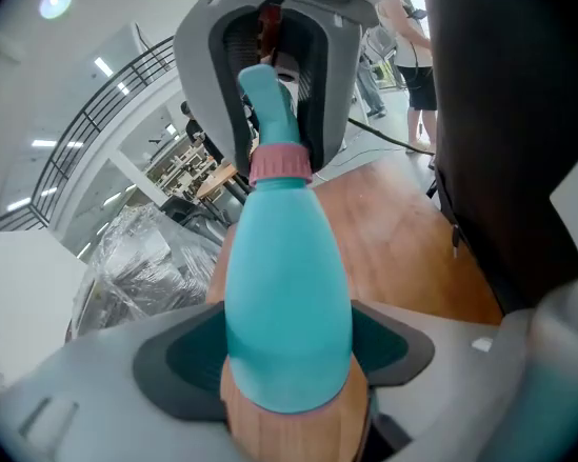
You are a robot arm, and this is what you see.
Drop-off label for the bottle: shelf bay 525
How far away from the viewer does the spray bottle near column 289, row 297 sit (cm)? Tell me briefly.
=> About 5.8 cm from the camera.
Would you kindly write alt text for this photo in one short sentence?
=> A turquoise bottle with a pink collar is held between gripper jaws in a bright indoor space.
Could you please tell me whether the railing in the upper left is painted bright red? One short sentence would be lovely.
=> No, the railing is dark.
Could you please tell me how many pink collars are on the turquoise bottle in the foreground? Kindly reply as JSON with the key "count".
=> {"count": 1}
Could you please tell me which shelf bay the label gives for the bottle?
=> Shelf bay 525
